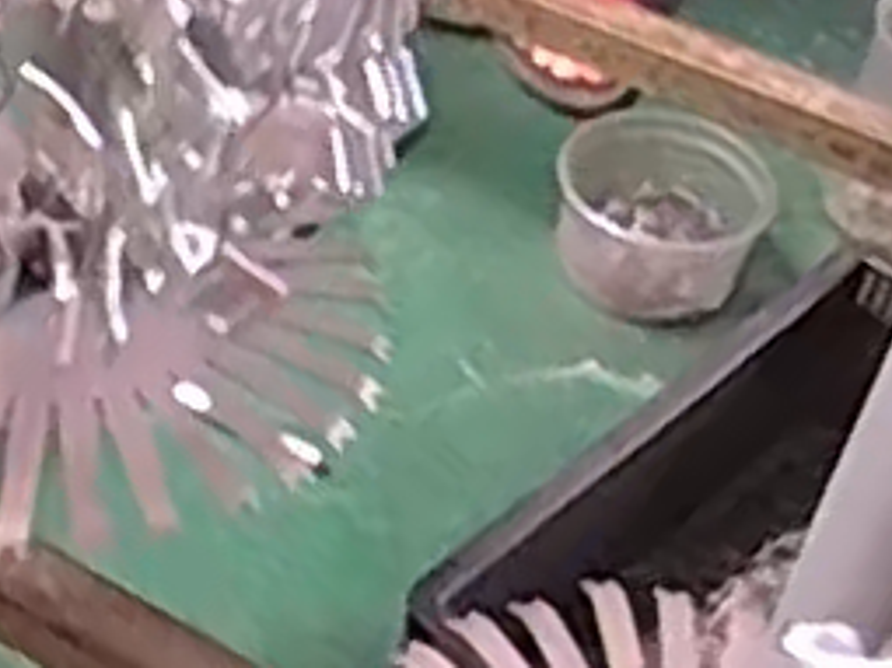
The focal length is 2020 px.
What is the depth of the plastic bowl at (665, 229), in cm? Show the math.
Endpoints: (556, 214), (776, 214)
Physical size ≈ 12.4 cm
Size in the image = 776 - 556 = 220 px
Distance = focal length × physical size / size in the image = 2020 × 12.4 / 220 = 113.9 cm
